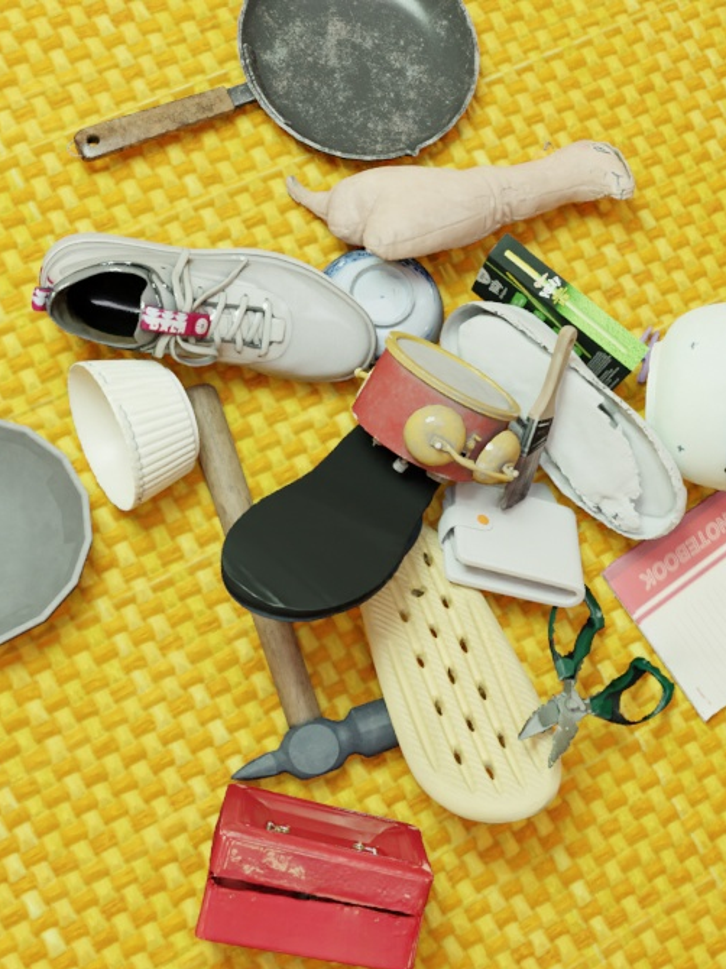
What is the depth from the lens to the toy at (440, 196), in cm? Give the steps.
Edge pixels: (315, 216), (634, 176)
True size parallel to the image plane ~ 26.9 cm
Size in pixels = sqrt((634 - 315)**2 + (216 - 176)**2) = 321 px
Focal length ~ 1330 px
Distance = focal length * true size / size in pixels = 1330 * 26.9 / 321 = 111.5 cm
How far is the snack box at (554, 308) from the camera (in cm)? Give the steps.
Edge pixels: (487, 255), (635, 373)
True size parallel to the image plane ~ 15.7 cm
Size in pixels = sqrt((635 - 487)**2 + (373 - 255)**2) = 189 px
Distance = focal length * true size / size in pixels = 1330 * 15.7 / 189 = 110.5 cm
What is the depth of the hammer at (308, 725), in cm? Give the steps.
Edge pixels: (208, 385), (256, 781)
True size parallel to the image plane ~ 31.0 cm
Size in pixels = sqrt((256 - 208)**2 + (781 - 385)**2) = 399 px
Distance = focal length * true size / size in pixels = 1330 * 31.0 / 399 = 103.3 cm
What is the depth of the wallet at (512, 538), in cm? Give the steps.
Edge pixels: (439, 543), (579, 543)
True size parallel to the image plane ~ 11.2 cm
Size in pixels = 579 - 439 = 140 px
Distance = focal length * true size / size in pixels = 1330 * 11.2 / 140 = 106.4 cm
